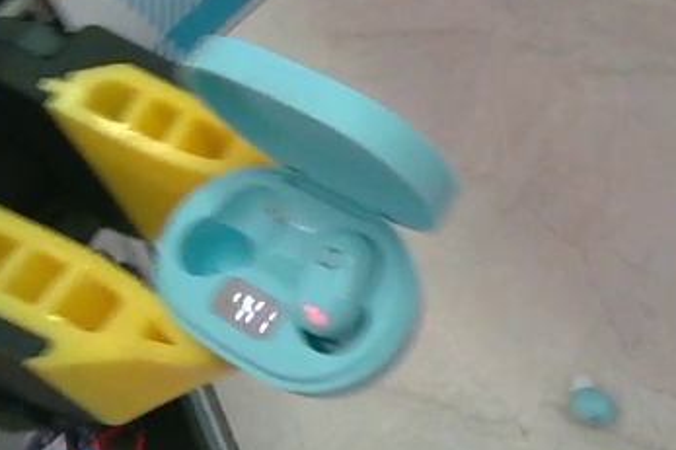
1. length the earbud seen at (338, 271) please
2.2 cm or so.
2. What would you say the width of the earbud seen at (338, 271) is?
1.3 cm wide.
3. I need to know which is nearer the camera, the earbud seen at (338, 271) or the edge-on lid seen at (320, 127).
The edge-on lid is closer.
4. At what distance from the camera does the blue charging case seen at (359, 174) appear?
13.9 cm from the camera.
